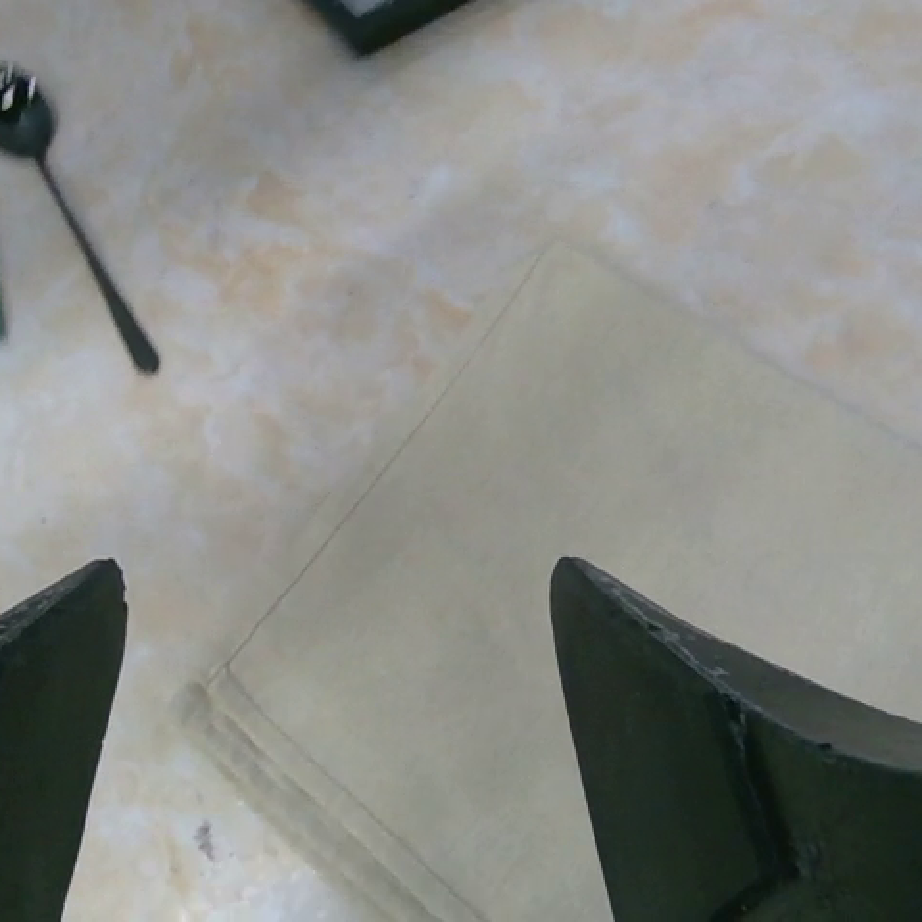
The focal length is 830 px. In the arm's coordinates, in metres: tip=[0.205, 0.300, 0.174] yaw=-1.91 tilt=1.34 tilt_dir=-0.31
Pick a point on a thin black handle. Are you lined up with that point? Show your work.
Thin black handle: pixel (135, 340)
Where the gripper would land if lowered straight down: (398, 730)
Offset right in the image ≈ -0.115 m
Offset up in the image ≈ 0.172 m
Image right, in the arm's axes = (cos(yaw), sin(yaw)) = (cos(-1.91), sin(-1.91)) = (-0.333, -0.943)
Image up, in the arm's axes = (-sin(yaw), cos(yaw)) = (0.943, -0.333)
Move = offset right × image right + offset up × image up = -0.115 × (-0.333, -0.943) + 0.172 × (0.943, -0.333) = (0.200, 0.051) m
Goal = tip + move = (0.205, 0.300) + (0.200, 0.051) = (0.405, 0.351) m
Length of the move = √(0.200² + 0.051²) = 0.206 m
Lined up (within 0.02 m)? 0.206 ≥ 0.02, so no
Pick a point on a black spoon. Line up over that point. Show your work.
Black spoon: pixel (10, 104)
Where the gripper would land if lowered straight down: (398, 730)
Offset right in the image ≈ -0.191 m
Offset up in the image ≈ 0.311 m
Image right, in the arm's axes = (cos(yaw), sin(yaw)) = (cos(-1.91), sin(-1.91)) = (-0.333, -0.943)
Image up, in the arm's axes = (-sin(yaw), cos(yaw)) = (0.943, -0.333)
Move = offset right × image right + offset up × image up = -0.191 × (-0.333, -0.943) + 0.311 × (0.943, -0.333) = (0.357, 0.077) m
Goal = tip + move = (0.205, 0.300) + (0.357, 0.077) = (0.562, 0.377) m
Length of the move = √(0.357² + 0.077²) = 0.365 m
Lined up to begin with (within 0.02 m)? 0.365 ≥ 0.02, so no
